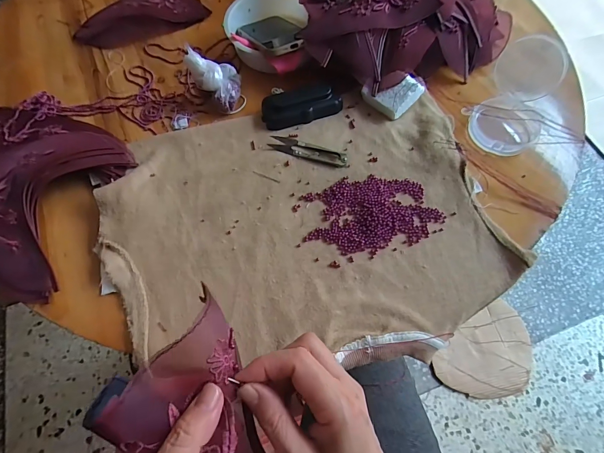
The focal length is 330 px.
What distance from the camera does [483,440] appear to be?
2.951ft

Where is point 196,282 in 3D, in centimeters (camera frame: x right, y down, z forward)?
(-11.6, 6.1, 36.3)

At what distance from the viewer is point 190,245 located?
379 millimetres

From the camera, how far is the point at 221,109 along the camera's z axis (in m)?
0.47

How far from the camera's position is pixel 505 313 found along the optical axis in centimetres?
102.2

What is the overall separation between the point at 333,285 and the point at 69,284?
0.953 feet

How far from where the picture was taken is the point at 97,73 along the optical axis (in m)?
0.51

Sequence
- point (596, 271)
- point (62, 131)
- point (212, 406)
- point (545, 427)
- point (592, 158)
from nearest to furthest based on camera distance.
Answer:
point (212, 406) → point (62, 131) → point (545, 427) → point (596, 271) → point (592, 158)

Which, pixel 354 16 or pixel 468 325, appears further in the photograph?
pixel 468 325

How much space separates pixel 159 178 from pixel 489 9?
1.701ft

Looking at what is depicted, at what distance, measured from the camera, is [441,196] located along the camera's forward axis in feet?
1.31

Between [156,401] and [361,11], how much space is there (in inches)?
19.22

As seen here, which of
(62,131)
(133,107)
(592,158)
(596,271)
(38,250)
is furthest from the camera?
(592,158)

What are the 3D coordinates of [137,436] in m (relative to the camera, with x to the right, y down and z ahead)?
(-0.088, 0.112, 0.177)

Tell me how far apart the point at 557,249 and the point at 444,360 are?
57.2 cm

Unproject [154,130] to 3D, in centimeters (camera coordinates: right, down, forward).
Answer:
(-20.4, -13.2, 45.7)

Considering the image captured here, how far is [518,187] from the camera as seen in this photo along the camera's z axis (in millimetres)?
409

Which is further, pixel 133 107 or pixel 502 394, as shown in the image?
pixel 502 394

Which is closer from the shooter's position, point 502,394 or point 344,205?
point 344,205

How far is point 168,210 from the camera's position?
39.3 cm

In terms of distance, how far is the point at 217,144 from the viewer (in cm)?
43.8

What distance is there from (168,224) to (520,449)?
1080 mm

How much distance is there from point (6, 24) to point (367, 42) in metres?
0.61
